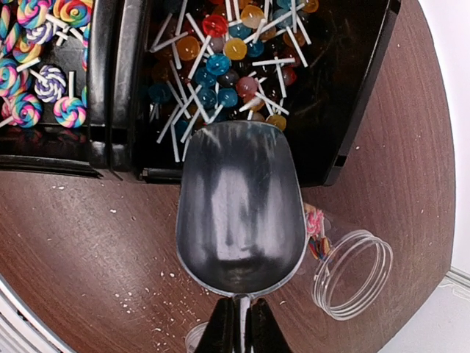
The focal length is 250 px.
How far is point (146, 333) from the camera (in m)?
0.22
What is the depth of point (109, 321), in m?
0.20
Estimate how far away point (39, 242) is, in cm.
17.1
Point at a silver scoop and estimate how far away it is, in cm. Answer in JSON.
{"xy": [240, 226], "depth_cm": 10.1}
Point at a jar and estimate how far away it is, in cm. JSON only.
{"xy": [345, 293], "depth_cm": 31.6}
